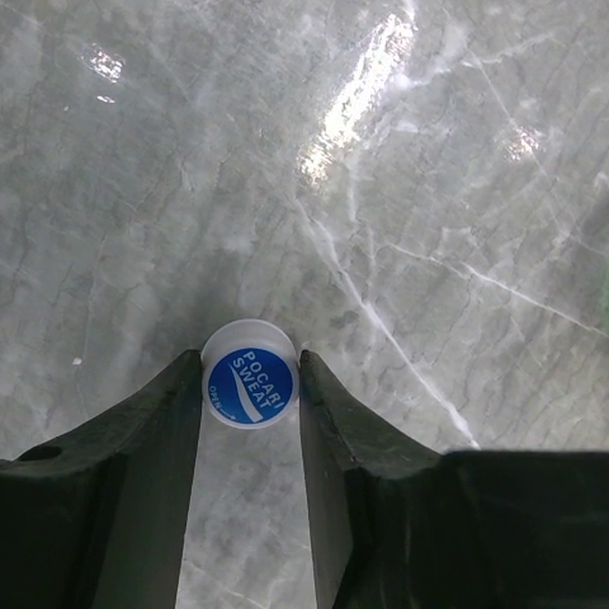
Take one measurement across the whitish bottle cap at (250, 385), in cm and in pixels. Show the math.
Physical size ≈ 3.1 cm
Edge pixels: (250, 320), (250, 428)
Size in the image = 428 - 320 = 108 px
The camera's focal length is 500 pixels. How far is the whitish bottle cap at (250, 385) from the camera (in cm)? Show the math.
Depth = focal length · physical size / size in the image = 500 · 3.1 / 108 = 14.4 cm
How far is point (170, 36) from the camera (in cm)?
12.8
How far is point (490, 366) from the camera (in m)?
0.166
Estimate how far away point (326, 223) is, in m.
0.147
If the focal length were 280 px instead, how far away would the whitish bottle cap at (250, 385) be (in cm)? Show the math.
Depth = focal length · physical size / size in the image = 280 · 3.1 / 108 = 8.0 cm
